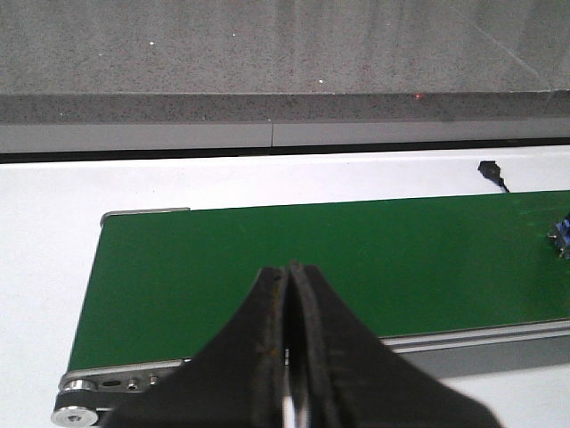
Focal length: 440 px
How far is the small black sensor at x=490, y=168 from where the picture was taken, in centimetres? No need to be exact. 59
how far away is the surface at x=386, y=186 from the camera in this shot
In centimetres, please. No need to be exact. 57
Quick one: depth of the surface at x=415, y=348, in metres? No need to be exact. 0.33
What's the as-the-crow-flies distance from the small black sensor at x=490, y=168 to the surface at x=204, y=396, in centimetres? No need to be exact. 61
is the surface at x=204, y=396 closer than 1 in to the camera no
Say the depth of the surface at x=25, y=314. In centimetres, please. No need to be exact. 40
